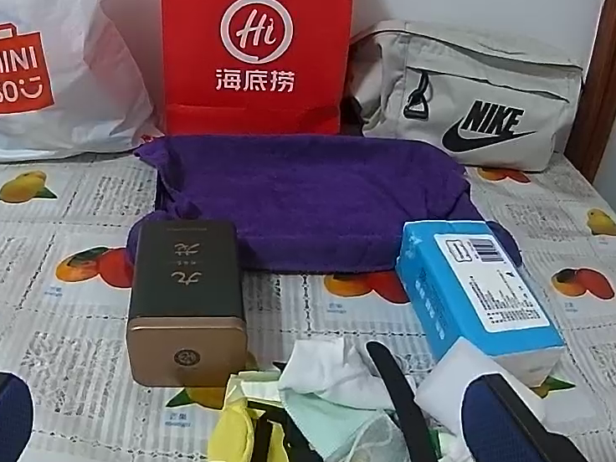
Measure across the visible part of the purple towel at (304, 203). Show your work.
Real span ≈ 33.9 cm
Opposite edges: (156, 203), (472, 203)
Span in pixels = 472 − 156 = 316 px
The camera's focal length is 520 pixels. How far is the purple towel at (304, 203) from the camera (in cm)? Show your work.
Distance = focal length × real span / span in pixels = 520 × 33.9 / 316 = 55.8 cm
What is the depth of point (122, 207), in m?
0.534
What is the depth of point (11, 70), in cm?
50.4
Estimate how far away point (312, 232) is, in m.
0.512
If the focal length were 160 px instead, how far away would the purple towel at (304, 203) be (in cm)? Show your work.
Distance = focal length × real span / span in pixels = 160 × 33.9 / 316 = 17.2 cm
